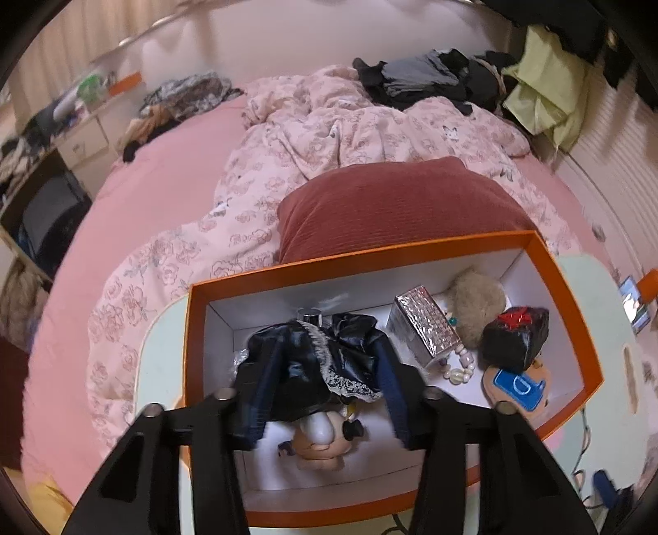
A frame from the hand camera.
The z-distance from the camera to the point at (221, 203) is 39.7 centimeters.
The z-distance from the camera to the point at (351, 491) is 11.9 centimeters.
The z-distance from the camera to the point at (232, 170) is 52.4 centimeters.
